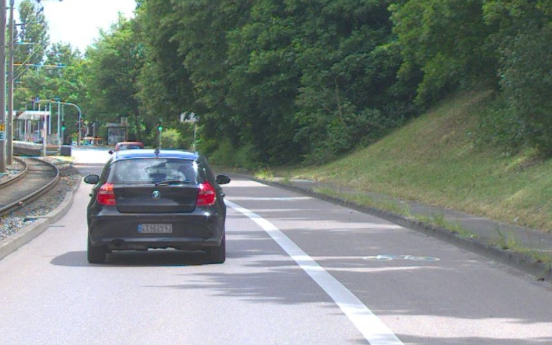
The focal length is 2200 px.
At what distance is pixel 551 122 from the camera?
155 ft

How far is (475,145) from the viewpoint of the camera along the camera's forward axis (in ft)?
211

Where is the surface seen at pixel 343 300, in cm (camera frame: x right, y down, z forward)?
(64, 121, 2084)

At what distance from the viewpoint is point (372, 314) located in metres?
19.6

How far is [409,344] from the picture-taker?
16722 millimetres

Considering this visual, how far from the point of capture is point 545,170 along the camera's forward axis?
4600 centimetres

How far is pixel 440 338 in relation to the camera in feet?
56.2

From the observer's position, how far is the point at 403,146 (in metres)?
77.7

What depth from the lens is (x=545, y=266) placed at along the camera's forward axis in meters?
25.5

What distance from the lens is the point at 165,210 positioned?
85.3 ft
